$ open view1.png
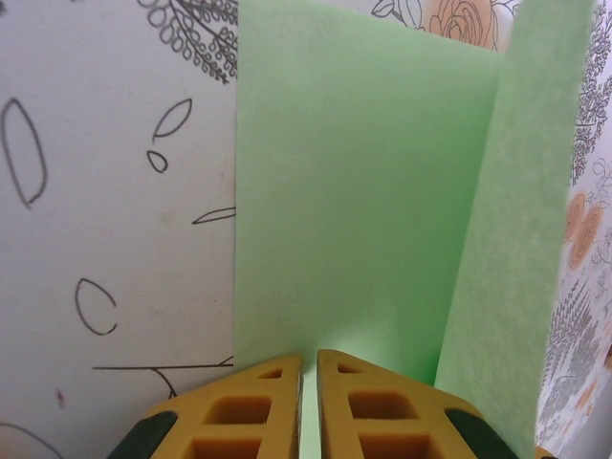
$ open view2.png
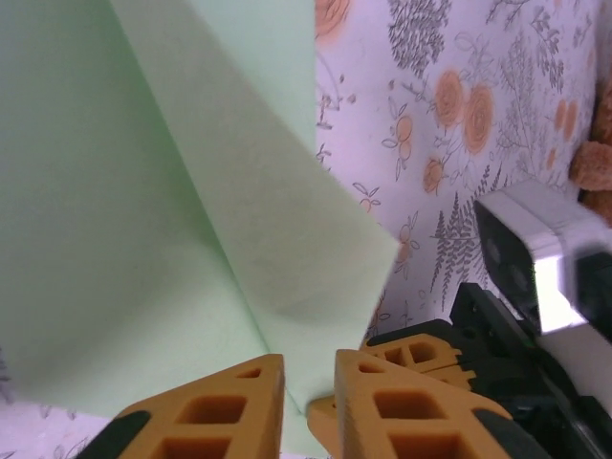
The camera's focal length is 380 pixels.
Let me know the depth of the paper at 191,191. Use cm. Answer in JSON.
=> {"value_cm": 10.5}
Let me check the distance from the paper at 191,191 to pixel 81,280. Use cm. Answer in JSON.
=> {"value_cm": 3.5}
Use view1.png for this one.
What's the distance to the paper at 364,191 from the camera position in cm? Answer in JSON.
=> {"value_cm": 8.6}
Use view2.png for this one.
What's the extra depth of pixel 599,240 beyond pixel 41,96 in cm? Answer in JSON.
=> {"value_cm": 2.7}
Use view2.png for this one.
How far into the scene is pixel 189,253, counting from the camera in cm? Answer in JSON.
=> {"value_cm": 10.8}
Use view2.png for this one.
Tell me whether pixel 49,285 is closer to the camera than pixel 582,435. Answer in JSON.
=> {"value": true}
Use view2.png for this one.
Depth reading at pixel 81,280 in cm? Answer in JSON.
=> {"value_cm": 9.0}
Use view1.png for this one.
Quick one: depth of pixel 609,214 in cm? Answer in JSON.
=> {"value_cm": 23.7}
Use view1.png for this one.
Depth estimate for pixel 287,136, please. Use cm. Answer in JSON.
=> {"value_cm": 7.0}
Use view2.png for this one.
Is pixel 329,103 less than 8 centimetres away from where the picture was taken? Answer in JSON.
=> {"value": false}
